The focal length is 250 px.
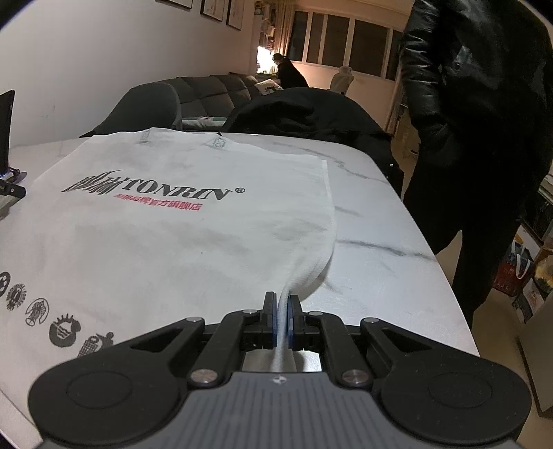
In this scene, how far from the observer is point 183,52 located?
1.52 m

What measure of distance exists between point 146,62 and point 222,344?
176.8 centimetres

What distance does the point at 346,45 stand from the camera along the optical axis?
11.585 feet

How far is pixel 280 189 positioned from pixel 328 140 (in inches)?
23.33

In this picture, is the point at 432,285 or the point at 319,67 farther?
the point at 319,67

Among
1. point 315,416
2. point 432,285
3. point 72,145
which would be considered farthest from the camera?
point 72,145

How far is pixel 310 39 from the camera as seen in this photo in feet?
11.78

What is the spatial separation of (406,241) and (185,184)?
0.879ft

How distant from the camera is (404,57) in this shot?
19.34 inches

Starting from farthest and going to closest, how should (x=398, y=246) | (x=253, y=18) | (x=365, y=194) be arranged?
(x=253, y=18) → (x=365, y=194) → (x=398, y=246)

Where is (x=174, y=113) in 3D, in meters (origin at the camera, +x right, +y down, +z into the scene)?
(-0.470, -0.570, 0.997)

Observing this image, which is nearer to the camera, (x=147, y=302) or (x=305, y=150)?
(x=147, y=302)

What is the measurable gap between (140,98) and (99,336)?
1.27m

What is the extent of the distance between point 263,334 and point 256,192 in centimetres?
22.8

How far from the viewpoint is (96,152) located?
0.38 m

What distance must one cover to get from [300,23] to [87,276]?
5.12 m

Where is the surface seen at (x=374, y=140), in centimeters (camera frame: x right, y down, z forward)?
(33.9, -34.8, 81.5)

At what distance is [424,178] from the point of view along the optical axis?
58.3 centimetres

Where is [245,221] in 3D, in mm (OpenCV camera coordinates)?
(-31, -17, 248)

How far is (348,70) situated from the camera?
3.15m

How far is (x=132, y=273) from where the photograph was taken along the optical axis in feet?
0.57

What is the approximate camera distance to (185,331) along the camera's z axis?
3.11 inches
